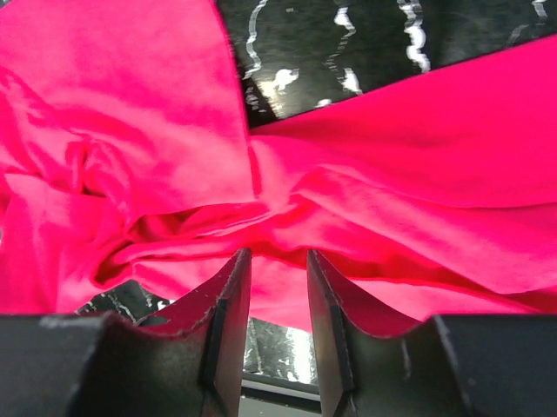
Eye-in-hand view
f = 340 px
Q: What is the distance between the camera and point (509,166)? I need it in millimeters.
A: approximately 176 millimeters
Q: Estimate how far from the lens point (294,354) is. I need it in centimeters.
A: approximately 32.5 centimeters
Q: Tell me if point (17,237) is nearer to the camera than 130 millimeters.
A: no
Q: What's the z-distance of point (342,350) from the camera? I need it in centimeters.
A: approximately 6.8 centimeters
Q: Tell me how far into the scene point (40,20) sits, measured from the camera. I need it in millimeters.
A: approximately 239 millimeters
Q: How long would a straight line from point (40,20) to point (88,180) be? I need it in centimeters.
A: approximately 11.8 centimeters
